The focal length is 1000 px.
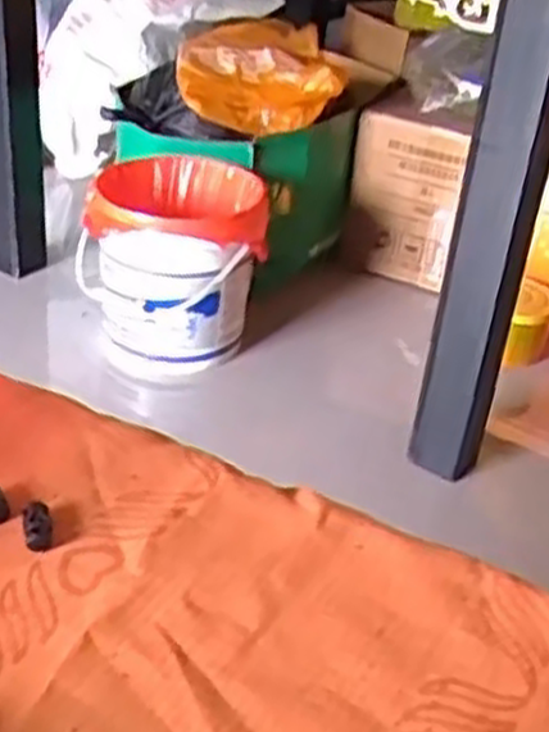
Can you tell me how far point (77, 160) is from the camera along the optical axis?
2.167 metres

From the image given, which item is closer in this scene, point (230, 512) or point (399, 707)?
point (399, 707)

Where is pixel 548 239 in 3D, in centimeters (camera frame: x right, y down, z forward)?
(45.3, -21.1, 173.0)

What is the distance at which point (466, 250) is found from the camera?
53.12 inches

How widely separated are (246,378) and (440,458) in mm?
371

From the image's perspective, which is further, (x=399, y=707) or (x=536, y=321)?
(x=536, y=321)

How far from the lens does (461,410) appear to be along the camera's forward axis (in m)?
1.433

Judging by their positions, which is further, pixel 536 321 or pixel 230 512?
pixel 536 321

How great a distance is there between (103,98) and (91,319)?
63.0 cm

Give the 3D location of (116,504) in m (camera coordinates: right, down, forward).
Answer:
(-0.081, 0.071, 0.503)

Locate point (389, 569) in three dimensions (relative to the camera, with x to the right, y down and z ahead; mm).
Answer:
(54, 97, 479)

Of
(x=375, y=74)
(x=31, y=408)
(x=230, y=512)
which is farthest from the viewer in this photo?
(x=375, y=74)

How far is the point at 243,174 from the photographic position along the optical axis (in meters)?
1.565

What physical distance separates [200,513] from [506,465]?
4.376 feet

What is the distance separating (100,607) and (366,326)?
53.67 inches

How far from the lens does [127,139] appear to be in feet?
5.601

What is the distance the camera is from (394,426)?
69.03 inches

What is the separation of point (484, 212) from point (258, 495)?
0.886 m

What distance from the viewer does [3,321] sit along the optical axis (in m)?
1.680

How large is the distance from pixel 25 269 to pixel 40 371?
0.204 metres

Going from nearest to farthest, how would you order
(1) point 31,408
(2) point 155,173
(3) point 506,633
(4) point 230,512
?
(3) point 506,633, (4) point 230,512, (1) point 31,408, (2) point 155,173

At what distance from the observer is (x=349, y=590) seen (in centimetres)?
46.6

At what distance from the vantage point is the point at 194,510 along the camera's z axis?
0.503m
